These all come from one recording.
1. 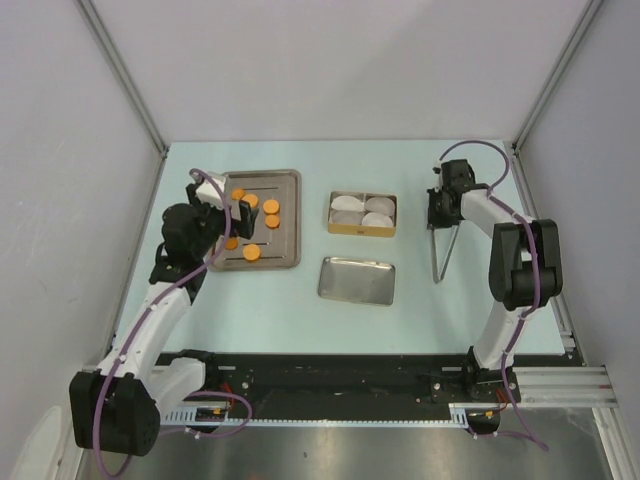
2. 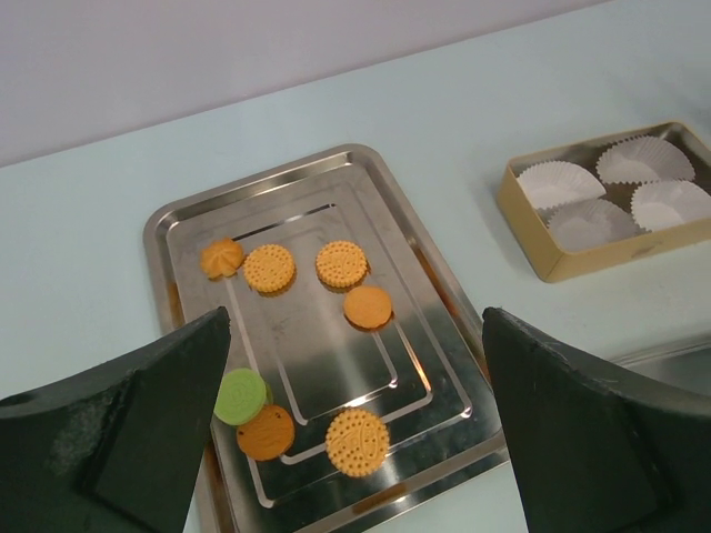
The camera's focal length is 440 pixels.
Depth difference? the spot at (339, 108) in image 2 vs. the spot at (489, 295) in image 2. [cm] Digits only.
13.1

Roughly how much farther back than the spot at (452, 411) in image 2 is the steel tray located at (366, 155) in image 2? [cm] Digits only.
12.8

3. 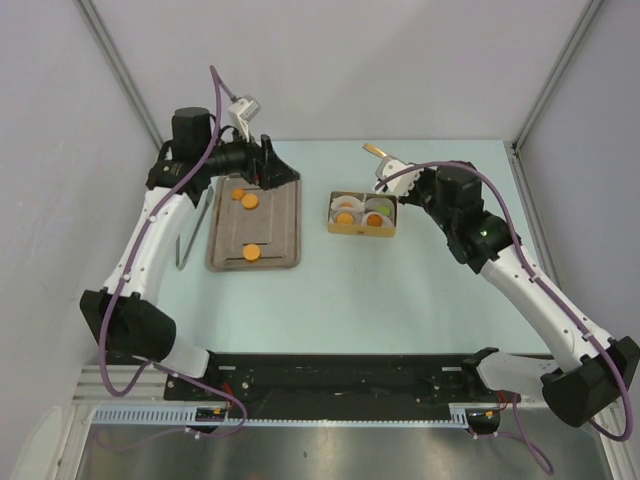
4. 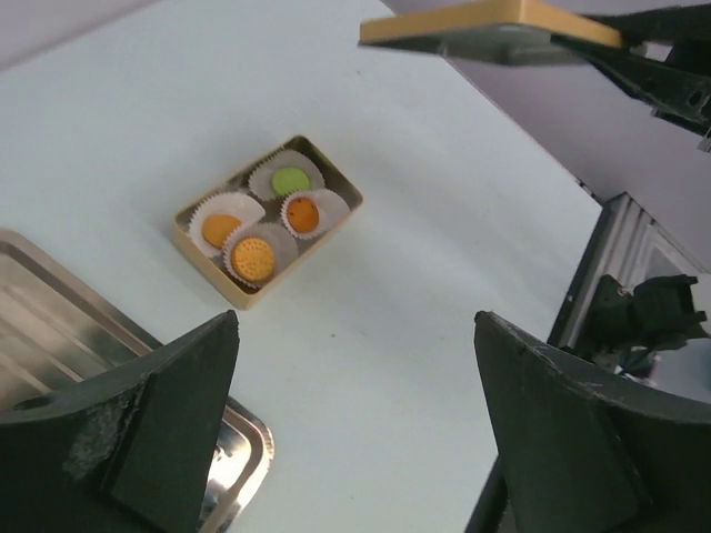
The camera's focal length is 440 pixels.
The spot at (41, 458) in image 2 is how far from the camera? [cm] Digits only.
6.4

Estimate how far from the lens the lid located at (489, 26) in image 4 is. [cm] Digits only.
21.8

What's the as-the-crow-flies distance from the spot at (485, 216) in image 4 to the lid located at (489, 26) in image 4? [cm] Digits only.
46.0

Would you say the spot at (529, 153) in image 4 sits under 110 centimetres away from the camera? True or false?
True

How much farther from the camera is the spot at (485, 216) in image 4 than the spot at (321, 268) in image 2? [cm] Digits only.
25.6

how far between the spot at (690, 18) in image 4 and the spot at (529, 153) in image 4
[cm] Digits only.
52.7

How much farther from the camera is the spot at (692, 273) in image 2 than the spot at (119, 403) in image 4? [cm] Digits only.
32.0

